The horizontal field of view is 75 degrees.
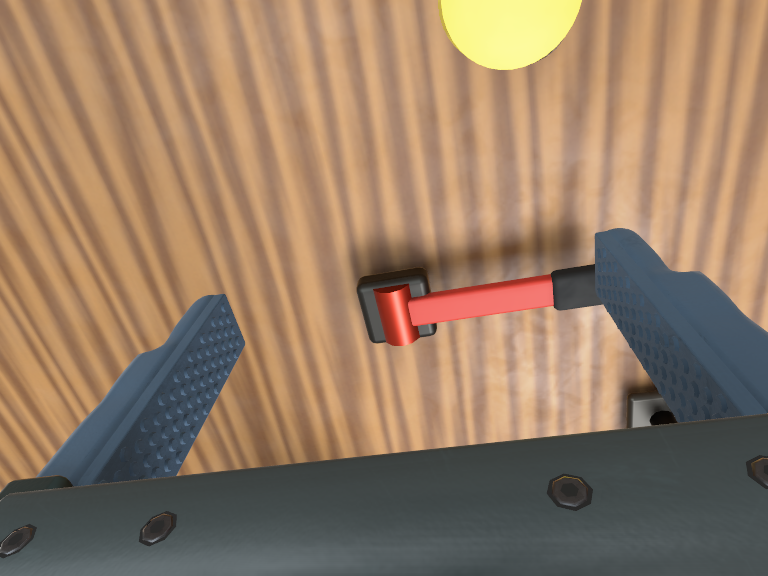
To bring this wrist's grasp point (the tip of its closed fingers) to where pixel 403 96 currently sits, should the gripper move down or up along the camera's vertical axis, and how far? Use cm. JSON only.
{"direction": "up", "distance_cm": 16.6}

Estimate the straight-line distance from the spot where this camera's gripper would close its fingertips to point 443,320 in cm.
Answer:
32.7

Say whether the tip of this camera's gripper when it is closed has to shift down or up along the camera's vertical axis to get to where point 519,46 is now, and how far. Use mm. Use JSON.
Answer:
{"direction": "up", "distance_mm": 135}

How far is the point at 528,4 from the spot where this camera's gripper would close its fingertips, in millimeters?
202

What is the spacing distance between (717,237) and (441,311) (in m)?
0.271

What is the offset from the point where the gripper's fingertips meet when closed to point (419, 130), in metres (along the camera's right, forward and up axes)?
(0.025, 0.288, 0.141)

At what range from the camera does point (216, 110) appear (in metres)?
0.442

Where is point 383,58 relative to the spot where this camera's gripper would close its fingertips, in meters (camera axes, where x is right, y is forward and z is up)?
(-0.007, 0.262, 0.192)

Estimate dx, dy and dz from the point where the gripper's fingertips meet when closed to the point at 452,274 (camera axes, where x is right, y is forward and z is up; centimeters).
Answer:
(6.3, 35.4, 1.5)

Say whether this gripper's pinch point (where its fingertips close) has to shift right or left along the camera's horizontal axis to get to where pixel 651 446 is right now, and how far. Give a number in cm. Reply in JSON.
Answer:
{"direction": "right", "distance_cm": 2.5}

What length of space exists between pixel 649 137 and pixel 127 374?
1.485ft

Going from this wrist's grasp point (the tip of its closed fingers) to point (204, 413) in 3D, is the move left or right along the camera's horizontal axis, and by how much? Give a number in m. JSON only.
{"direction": "left", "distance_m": 0.055}

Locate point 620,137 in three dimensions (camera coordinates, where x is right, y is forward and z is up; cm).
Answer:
(20.6, 43.3, 13.1)

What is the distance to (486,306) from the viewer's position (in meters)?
0.464

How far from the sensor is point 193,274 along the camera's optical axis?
1.719 feet

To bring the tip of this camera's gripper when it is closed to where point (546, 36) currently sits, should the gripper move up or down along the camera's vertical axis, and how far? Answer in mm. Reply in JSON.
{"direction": "up", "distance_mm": 140}

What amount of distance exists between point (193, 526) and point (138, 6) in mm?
466

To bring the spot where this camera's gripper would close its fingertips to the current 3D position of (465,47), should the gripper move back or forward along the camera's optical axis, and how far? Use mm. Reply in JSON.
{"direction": "forward", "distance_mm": 128}

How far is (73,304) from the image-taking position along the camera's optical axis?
21.70 inches

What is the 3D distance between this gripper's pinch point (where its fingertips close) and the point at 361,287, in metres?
0.321
